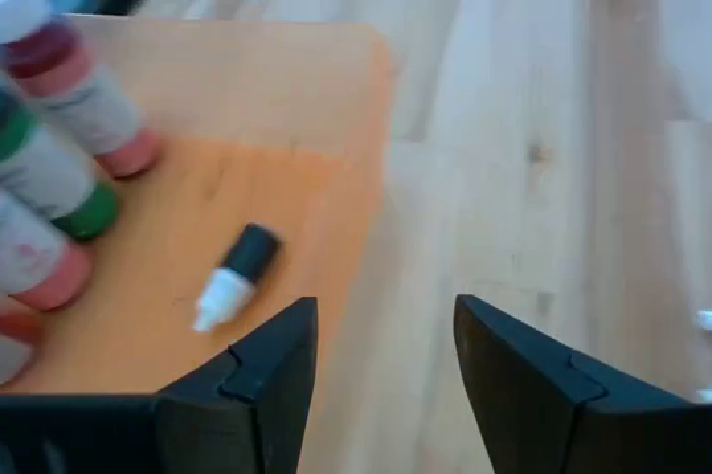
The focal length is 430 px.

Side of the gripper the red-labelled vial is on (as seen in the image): left
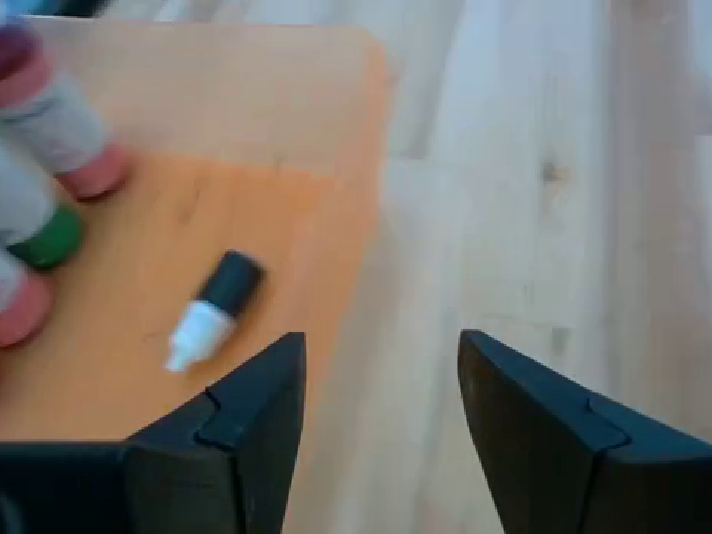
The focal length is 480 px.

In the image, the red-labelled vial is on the left.
